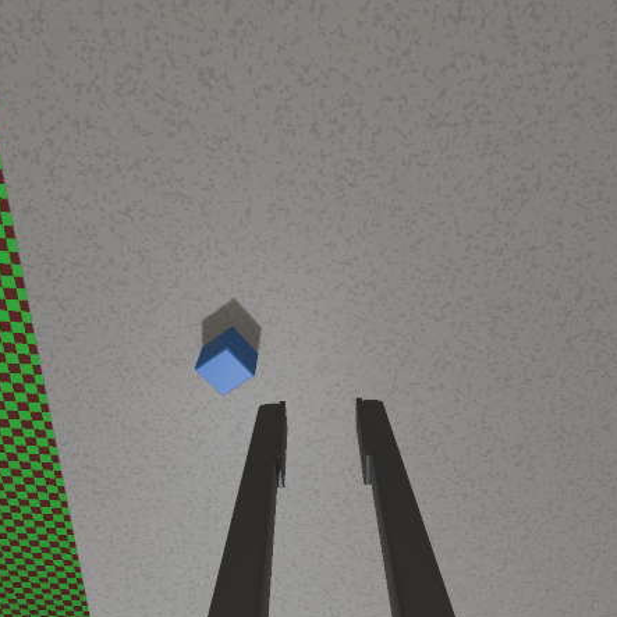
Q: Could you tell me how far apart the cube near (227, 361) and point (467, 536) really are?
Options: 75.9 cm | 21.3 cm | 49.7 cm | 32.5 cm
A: 32.5 cm
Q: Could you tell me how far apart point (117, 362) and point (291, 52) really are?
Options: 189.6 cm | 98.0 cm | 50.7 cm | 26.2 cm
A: 26.2 cm
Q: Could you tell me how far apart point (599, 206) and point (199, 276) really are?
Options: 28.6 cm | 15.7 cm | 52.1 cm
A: 28.6 cm
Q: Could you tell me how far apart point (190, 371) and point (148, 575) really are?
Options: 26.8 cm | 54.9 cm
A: 26.8 cm
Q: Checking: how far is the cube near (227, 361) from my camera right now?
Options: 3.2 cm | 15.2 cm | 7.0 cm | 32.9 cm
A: 32.9 cm
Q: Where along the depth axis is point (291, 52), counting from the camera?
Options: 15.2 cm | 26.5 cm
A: 26.5 cm
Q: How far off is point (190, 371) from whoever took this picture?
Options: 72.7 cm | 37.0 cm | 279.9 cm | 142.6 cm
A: 37.0 cm
